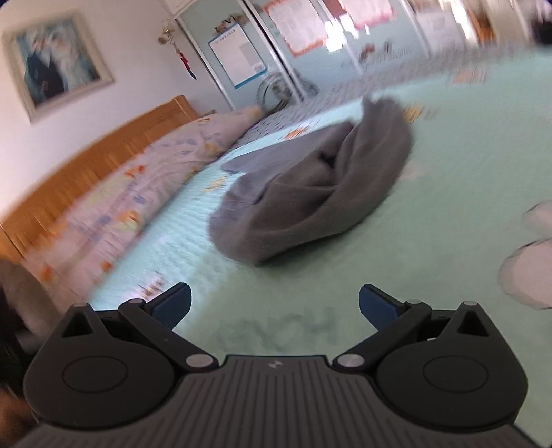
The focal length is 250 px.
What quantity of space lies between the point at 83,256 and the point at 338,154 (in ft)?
2.660

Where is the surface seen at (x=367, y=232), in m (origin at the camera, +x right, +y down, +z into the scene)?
(0.092, 0.007, 0.250)

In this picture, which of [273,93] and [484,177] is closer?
[484,177]

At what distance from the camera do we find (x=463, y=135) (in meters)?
0.284

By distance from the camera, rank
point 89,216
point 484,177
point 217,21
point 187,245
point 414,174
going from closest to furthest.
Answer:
point 484,177 → point 414,174 → point 187,245 → point 89,216 → point 217,21

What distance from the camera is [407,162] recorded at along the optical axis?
12.19 inches

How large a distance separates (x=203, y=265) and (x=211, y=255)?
2.2 cm

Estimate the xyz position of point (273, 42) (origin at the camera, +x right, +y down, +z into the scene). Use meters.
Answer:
(-0.021, -1.760, 2.027)

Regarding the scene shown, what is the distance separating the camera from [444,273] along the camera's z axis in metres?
0.161

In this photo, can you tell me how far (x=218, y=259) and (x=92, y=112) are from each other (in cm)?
169.0

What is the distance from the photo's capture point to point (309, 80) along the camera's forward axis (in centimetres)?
219.5

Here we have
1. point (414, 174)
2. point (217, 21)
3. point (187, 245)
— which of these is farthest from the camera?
point (217, 21)

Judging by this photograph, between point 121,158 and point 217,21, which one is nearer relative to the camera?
point 121,158

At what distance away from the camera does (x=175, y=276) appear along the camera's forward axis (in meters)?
0.407

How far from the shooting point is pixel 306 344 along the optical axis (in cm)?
18.2

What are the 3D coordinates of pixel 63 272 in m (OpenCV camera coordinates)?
(-0.684, 0.151, 0.612)

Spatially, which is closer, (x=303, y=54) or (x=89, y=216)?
(x=89, y=216)

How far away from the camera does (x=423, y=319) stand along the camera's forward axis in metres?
0.072

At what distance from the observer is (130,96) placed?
1.564 m

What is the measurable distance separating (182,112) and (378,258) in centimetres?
200.1

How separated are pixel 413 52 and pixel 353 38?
56.2 cm

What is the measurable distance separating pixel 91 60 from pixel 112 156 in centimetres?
90.9

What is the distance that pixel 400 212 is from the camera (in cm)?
24.4
